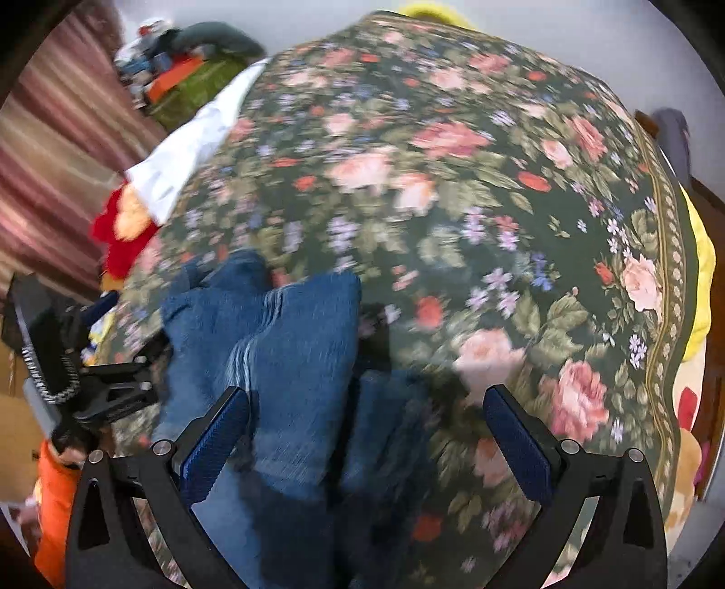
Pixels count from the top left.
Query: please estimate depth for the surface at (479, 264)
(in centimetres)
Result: Around 16.0 cm
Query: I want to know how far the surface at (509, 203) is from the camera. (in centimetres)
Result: Around 16.1 cm
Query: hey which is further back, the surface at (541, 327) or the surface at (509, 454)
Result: The surface at (541, 327)
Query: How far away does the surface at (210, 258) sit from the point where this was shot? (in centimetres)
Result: Around 31.1 cm
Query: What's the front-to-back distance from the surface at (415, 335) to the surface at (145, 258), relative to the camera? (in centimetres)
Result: Around 14.9 cm
